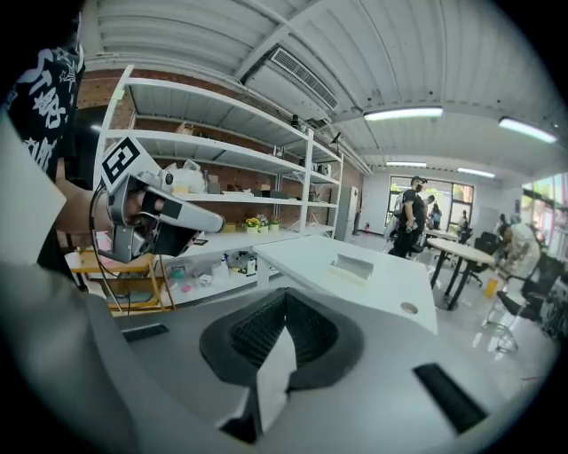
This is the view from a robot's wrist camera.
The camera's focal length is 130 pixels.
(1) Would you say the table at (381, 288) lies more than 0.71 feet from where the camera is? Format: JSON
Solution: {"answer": true}
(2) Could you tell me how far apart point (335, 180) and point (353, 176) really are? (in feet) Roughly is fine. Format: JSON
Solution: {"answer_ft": 10}
